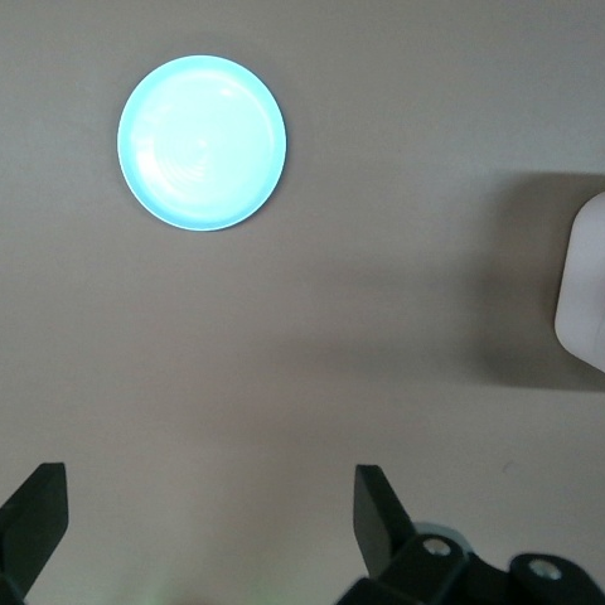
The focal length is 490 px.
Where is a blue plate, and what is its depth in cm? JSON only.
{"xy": [203, 143], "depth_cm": 54.9}
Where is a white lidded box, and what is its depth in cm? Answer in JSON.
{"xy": [596, 284], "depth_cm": 49.5}
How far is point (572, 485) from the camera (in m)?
0.631
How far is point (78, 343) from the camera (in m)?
0.601
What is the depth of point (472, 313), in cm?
58.7
